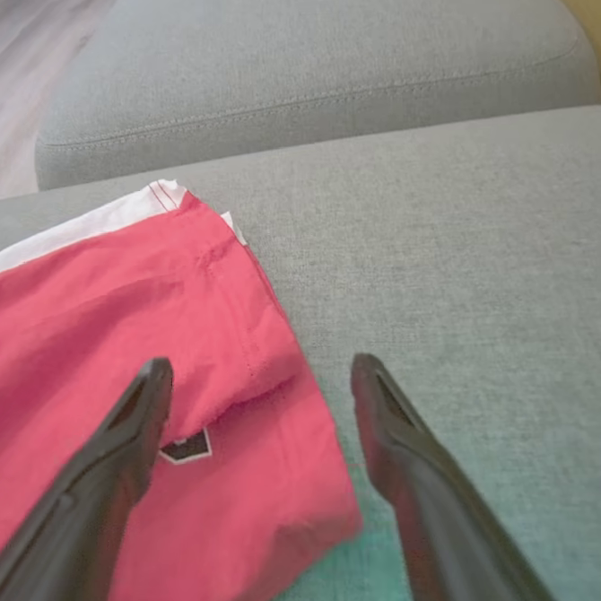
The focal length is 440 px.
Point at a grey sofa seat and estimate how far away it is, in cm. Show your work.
Pixel: (232, 64)
Edge pixels: (57, 87), (564, 8)
Apparent span = √((564 − 57)² + (87 − 8)²) = 513 px
Physical span ≈ 50.1 cm
Distance = focal length × physical span ÷ apparent span = 440 × 50.1 ÷ 513 = 43.0 cm
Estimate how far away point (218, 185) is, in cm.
25.8
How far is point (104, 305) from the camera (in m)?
0.18
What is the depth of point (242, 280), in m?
0.18
